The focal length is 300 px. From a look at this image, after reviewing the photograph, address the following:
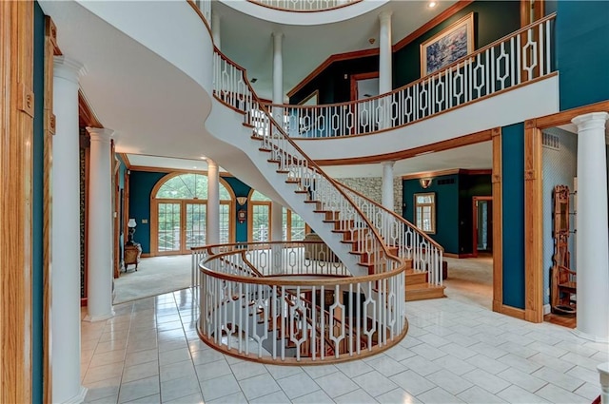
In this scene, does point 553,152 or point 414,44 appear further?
point 414,44

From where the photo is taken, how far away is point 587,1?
3.55 meters

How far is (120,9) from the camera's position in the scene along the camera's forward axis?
79.3 inches

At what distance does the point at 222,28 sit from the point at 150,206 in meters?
6.13

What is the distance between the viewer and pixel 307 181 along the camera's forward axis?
548 cm

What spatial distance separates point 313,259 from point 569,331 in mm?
5684

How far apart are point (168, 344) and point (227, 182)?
8.78 metres

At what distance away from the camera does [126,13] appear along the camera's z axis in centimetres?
206

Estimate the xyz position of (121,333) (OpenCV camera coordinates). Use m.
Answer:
(-2.27, 1.63, 3.77)

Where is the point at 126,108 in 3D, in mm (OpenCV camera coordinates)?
(-2098, -1097, 3574)

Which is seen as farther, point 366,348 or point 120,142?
point 120,142

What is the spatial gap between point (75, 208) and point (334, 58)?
25.9 feet

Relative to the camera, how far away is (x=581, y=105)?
11.6 ft

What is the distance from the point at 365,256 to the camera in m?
4.86

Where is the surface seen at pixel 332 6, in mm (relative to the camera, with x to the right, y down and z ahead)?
(745, -5206, 8070)

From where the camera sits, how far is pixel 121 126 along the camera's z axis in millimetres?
4348

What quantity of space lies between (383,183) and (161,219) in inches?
301

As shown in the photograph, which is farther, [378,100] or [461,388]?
[378,100]

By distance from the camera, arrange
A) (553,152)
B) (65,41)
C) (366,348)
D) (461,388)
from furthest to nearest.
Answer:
1. (553,152)
2. (366,348)
3. (461,388)
4. (65,41)

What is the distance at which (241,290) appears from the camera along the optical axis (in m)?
3.20

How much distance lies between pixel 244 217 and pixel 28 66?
10822 mm

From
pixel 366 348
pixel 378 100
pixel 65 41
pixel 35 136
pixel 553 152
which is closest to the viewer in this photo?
pixel 35 136

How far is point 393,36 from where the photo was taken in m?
7.78
